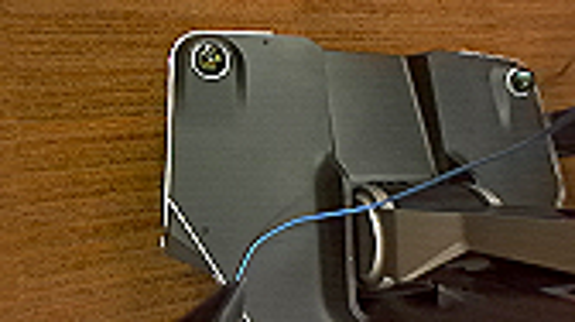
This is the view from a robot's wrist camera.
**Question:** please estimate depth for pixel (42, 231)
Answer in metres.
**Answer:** 0.616

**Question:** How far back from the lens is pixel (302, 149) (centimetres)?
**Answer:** 44.2

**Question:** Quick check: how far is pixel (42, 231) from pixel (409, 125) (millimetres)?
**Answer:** 731

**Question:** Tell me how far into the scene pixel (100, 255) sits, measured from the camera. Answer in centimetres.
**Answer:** 63.1

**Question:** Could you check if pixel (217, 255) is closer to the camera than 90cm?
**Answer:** yes

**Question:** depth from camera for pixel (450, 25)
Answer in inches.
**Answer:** 34.1

